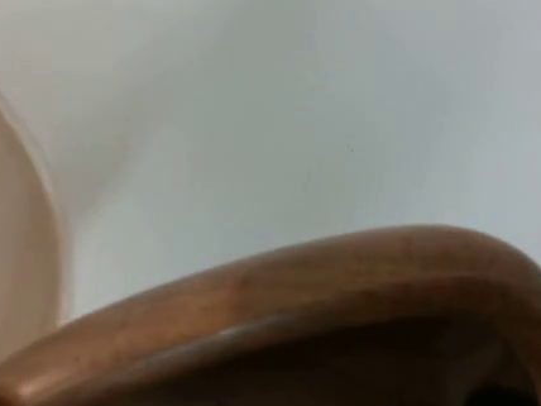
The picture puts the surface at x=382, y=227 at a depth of 40 cm.
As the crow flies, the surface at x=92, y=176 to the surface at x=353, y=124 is 14 cm.
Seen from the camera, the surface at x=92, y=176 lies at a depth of 38 cm.
